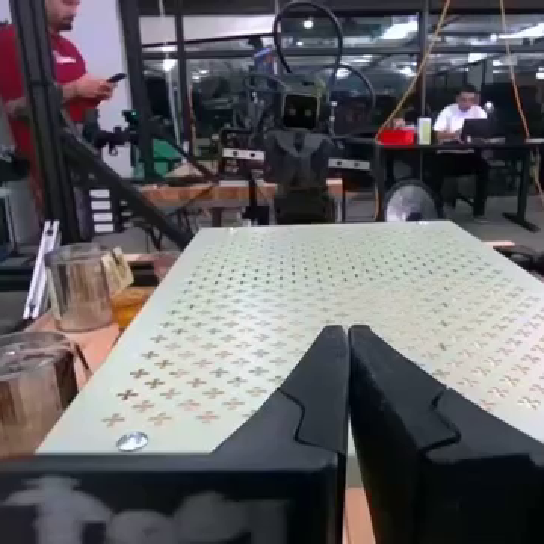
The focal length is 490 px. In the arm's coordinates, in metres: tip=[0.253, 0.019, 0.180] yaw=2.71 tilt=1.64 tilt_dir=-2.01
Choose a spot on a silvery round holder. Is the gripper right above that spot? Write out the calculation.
Silvery round holder: pixel (14, 372)
Where the gripper would land: (361, 520)
Error right in the image ≈ -0.226 m
Error up in the image ≈ 0.213 m
Image right, in the arm's axes = (cos(yaw), sin(yaw)) = (cos(2.71), sin(2.71)) = (-0.908, 0.418)
Image up, in the arm's axes = (-sin(yaw), cos(yaw)) = (-0.418, -0.908)
Move = error right × image right + error up × image up = -0.226 × (-0.908, 0.418) + 0.213 × (-0.418, -0.908) = (0.116, -0.288) m
Goal = tip + move = (0.253, 0.019) + (0.116, -0.288) = (0.369, -0.269) m
Length of the move = √(0.116² + (-0.288)²) = 0.310 m
Lined up (within 0.02 m)? 0.310 ≥ 0.02, so no
